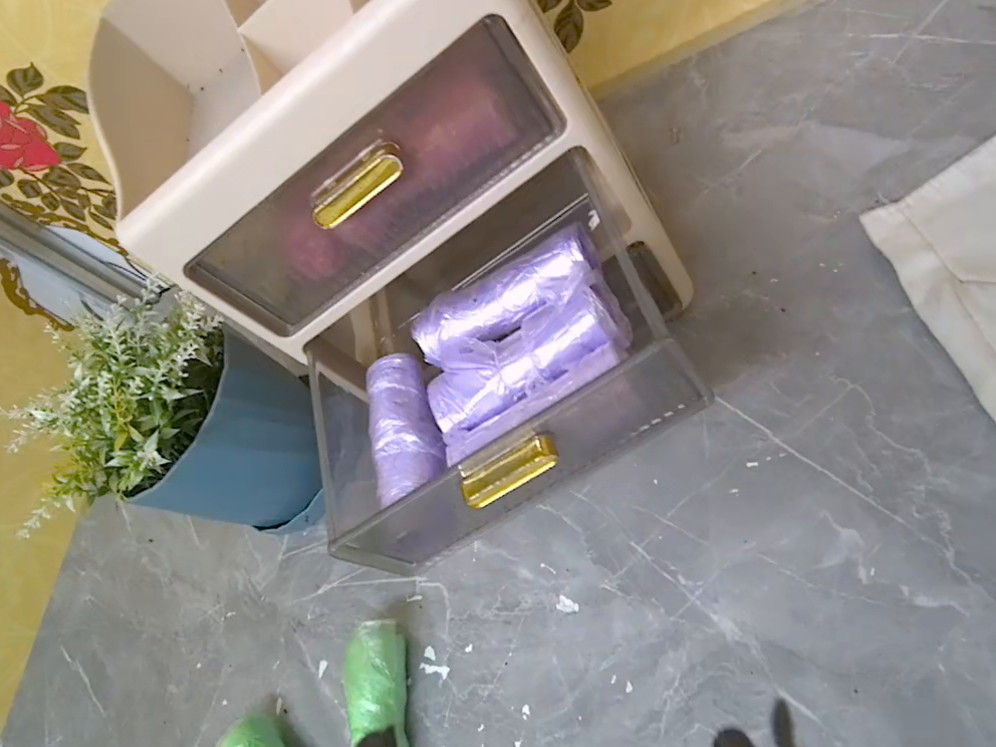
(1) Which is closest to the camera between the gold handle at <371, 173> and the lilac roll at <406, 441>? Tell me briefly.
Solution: The gold handle, I think.
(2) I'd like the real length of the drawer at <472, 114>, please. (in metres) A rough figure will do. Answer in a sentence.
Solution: It's 0.19 m long.
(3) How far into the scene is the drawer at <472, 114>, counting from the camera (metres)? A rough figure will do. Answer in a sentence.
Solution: That's 0.30 m.
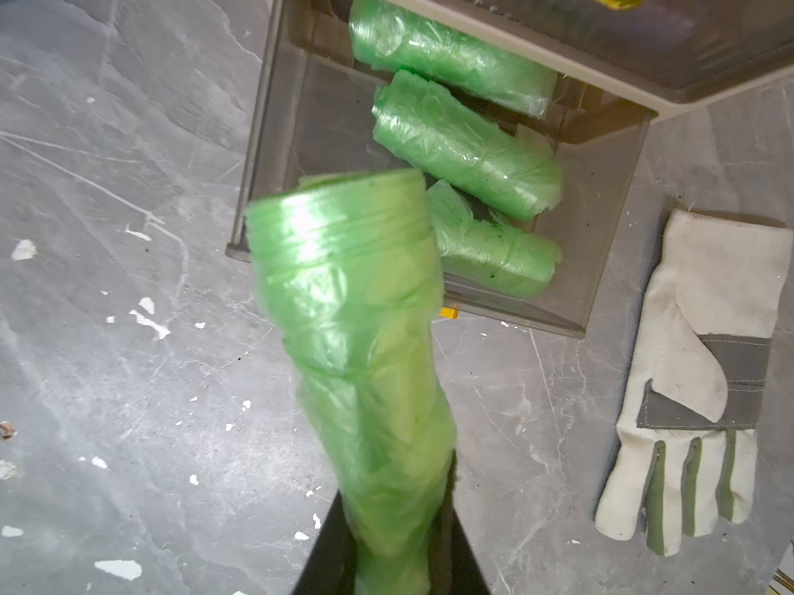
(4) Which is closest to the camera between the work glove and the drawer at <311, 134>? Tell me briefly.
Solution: The drawer, I think.
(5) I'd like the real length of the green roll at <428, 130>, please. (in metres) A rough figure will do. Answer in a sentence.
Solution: It's 0.12 m long.
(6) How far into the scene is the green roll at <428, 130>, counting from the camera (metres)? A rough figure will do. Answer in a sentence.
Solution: That's 0.19 m.
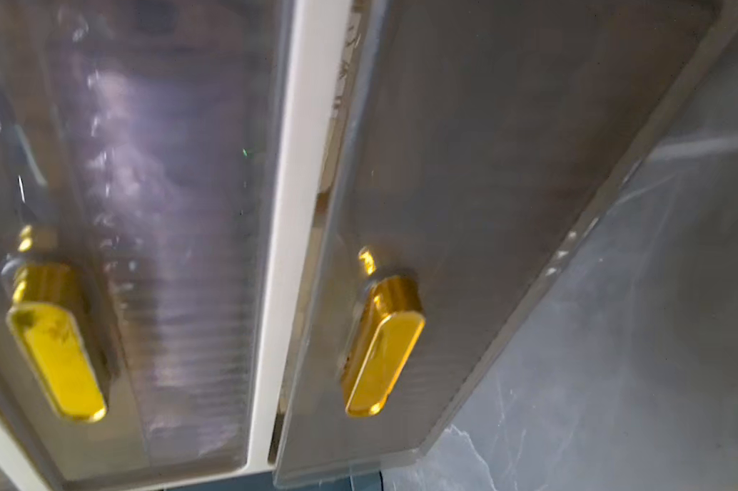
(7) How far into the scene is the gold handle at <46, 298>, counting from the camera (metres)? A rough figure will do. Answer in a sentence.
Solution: That's 0.10 m.
